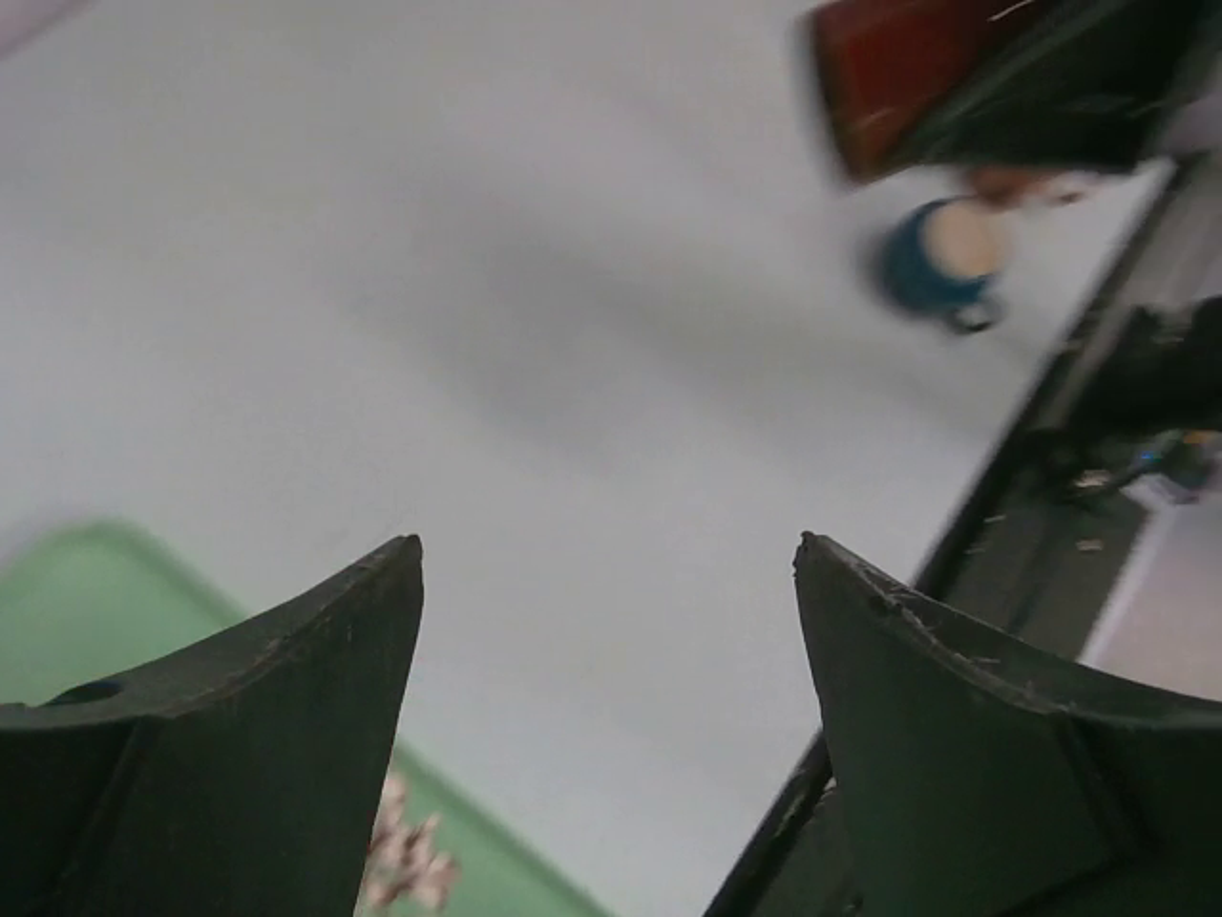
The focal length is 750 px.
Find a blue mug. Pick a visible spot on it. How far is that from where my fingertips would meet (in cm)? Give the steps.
Where the fingertips would meet: at (608, 553), depth ≈ 14.9 cm
Blue mug: at (944, 256), depth ≈ 53.8 cm
Ahead = object depth - fingertip depth = 53.8 - 14.9 = 38.9 cm
Right of the fingertips ≈ 23.9 cm
Down from the fingertips ≈ -16.8 cm
Straight-line distance = √(ahead² + right² + down²) = √(38.9² + 23.9² + (-16.8)²) = 48.6 cm
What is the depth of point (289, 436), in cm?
47.1
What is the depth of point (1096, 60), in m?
0.23
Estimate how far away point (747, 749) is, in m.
0.49
